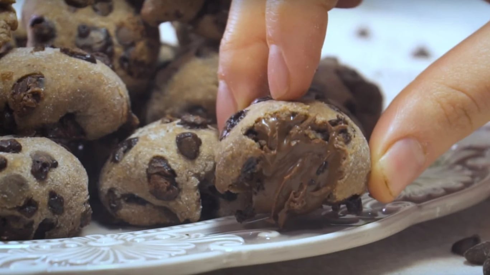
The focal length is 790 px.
Q: What's the actual width across the dark chocolate chunk near (x=161, y=179), in cm? Leave out the unit.
A: 0.8
Q: How wide do my fingers need to spread to hold the cookie ball near (x=292, y=158), in cm? Leave out the unit.
A: 3.9
Q: how long is the dark chocolate chunk near (x=161, y=179)
Answer in cm. Leave out the unit.
A: 1.2
